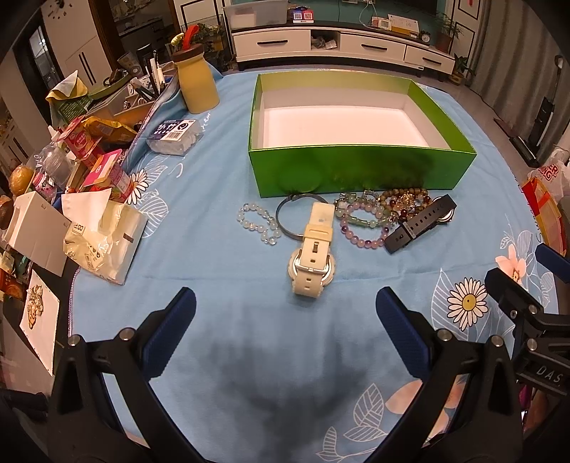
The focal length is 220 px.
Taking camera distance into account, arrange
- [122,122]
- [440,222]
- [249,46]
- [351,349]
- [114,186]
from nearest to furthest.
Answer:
1. [351,349]
2. [440,222]
3. [114,186]
4. [122,122]
5. [249,46]

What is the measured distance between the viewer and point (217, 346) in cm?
17.3

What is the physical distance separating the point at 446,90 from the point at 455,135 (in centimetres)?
208.6

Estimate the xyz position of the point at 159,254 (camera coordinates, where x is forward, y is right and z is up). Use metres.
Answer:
(0.223, -0.145, -0.033)

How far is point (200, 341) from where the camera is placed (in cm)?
17.6

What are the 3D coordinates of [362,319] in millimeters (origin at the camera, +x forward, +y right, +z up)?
(179, 71, -85)

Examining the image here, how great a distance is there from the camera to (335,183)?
0.235 meters

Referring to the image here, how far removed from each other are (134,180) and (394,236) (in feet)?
1.248

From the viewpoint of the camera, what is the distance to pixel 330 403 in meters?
0.142

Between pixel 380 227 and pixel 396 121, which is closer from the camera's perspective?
pixel 380 227

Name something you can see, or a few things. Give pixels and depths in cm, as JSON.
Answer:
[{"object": "cream watch", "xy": [314, 256], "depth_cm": 15.6}]

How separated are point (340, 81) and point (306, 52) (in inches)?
60.93

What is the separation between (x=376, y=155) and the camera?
19.6 centimetres

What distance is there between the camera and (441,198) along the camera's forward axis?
0.204 metres

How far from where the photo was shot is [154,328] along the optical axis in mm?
69

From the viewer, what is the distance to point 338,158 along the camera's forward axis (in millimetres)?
201

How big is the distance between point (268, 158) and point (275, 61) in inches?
70.63

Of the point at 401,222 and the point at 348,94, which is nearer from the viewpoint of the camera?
the point at 401,222
